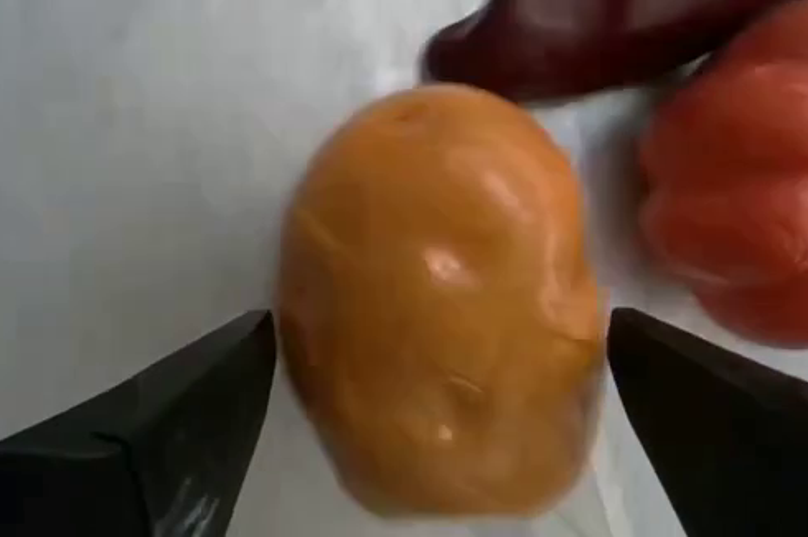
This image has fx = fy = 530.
Q1. In the camera image, does the dark red chili located at (634,18) fail to be on the gripper's right? Return JSON.
A1. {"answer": "no"}

Q2. To put the orange round fruit located at (436,297) on the opposite side of the dark red chili located at (634,18) in the camera's view, should it be moved right or left? Return JSON.
A2. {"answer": "right"}

Q3. Would the dark red chili located at (634,18) have a smaller row number than the orange round fruit located at (436,297) in an image array where row 0 is the top? Return JSON.
A3. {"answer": "yes"}

